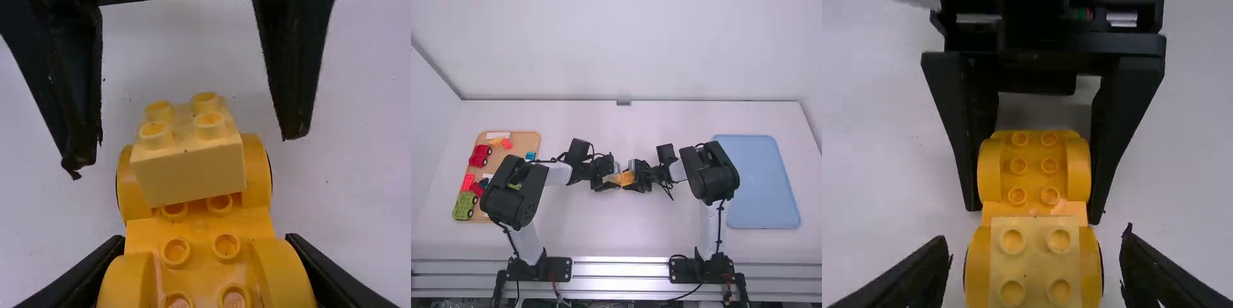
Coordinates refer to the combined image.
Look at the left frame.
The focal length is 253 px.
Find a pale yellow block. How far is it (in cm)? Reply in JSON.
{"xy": [193, 176], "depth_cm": 8.0}
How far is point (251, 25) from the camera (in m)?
0.226
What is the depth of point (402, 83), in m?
0.166
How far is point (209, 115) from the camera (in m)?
0.080
